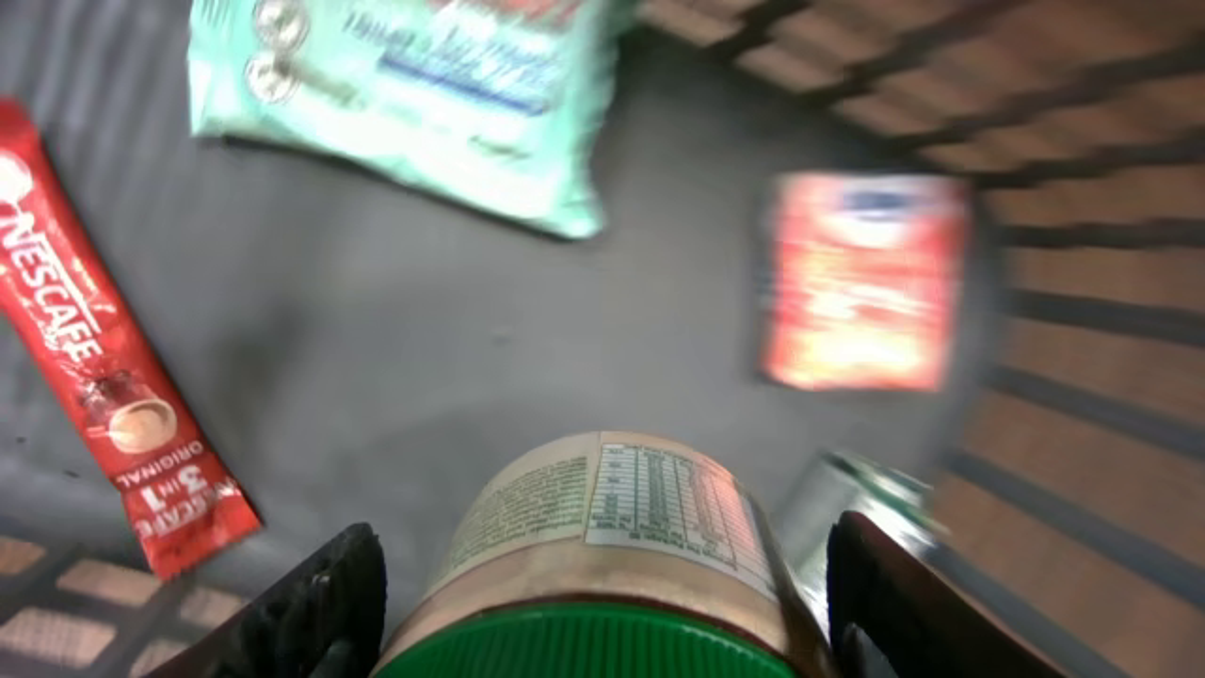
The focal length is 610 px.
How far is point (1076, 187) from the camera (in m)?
0.19
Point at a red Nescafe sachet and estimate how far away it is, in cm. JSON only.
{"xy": [115, 358], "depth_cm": 19.3}
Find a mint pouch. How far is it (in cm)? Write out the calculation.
Pixel: (407, 95)
Endpoints: (191, 120), (603, 120)
Apparent size = 603 − 191 = 412 px
Actual size ≈ 12.4 cm
Depth = focal length × actual size ÷ apparent size = 610 × 12.4 ÷ 412 = 18.4 cm
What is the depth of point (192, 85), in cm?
18.1
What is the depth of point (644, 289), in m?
0.22
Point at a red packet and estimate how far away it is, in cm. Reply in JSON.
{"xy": [865, 279], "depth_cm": 20.4}
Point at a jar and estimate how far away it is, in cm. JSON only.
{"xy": [603, 547], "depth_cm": 7.1}
